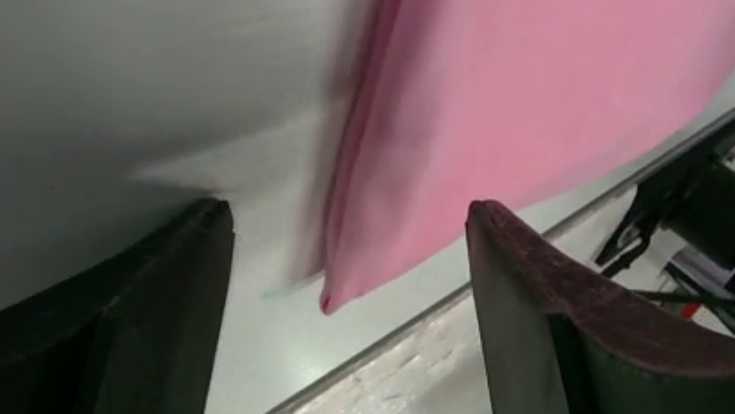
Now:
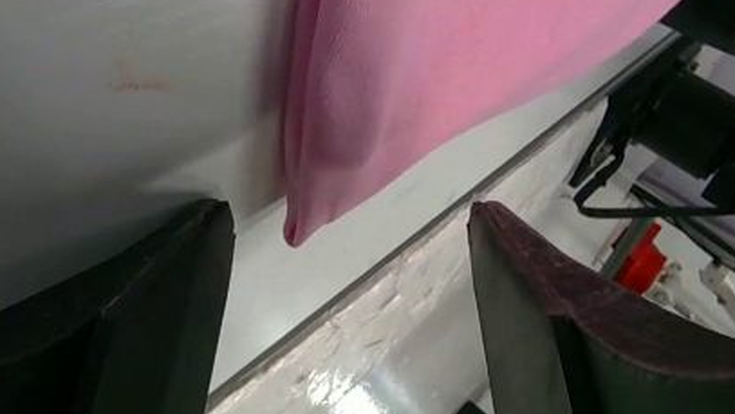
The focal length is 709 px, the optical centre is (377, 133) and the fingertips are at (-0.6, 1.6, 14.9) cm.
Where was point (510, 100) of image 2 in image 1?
[527, 199]
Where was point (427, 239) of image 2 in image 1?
[448, 308]
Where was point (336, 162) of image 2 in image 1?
[368, 247]
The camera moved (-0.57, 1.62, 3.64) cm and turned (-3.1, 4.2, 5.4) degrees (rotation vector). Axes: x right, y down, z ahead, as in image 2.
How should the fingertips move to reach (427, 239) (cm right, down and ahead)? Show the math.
In image 1: (448, 308)
Lens distortion: small
With the camera's turn undone = (448, 308) rotated by (3.1, -4.2, -5.4) degrees = (409, 262)
Shift in y = 262 - 239 = 23 px
Pixels from centre = 262 - 133 = 129 px
Depth = (focal length * move down - pixels from centre * move ahead) / shift = (709 * 1.62 - 129 * 3.64) / 23 = (1148.58 - 469.56) / 23 = 679.02 / 23 = 29.5 cm
Right of the camera = (x - centre x) * depth / focal length = (427 - 377) * 29.5 / 709 = 2.1 cm
Down from the camera = (y - centre y) * depth / focal length = (239 - 133) * 29.5 / 709 = 4.4 cm
From the fingertips = (right, down, depth) - fingertips = (2.1, 4.4, 29.5) - (-0.6, 1.6, 14.9) = (2.7, 2.8, 14.6) cm
Is that point where the fingertips would close? no
